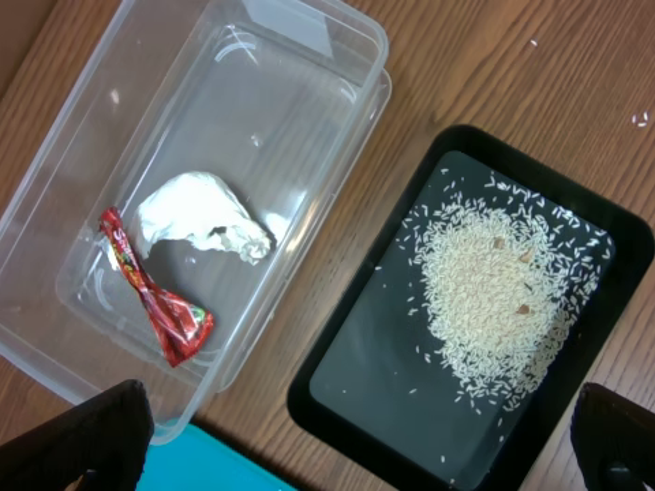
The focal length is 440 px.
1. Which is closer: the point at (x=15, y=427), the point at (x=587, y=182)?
Of the point at (x=15, y=427) and the point at (x=587, y=182), the one in front from the camera's view is the point at (x=587, y=182).
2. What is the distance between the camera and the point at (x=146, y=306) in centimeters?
The distance between the camera and the point at (x=146, y=306) comes out to 36.9 cm.
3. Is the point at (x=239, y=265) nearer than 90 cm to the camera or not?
yes
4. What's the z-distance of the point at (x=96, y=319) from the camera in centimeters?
The camera is separated from the point at (x=96, y=319) by 41.9 cm.
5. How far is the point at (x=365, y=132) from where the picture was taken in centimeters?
The picture puts the point at (x=365, y=132) at a depth of 38.7 cm.
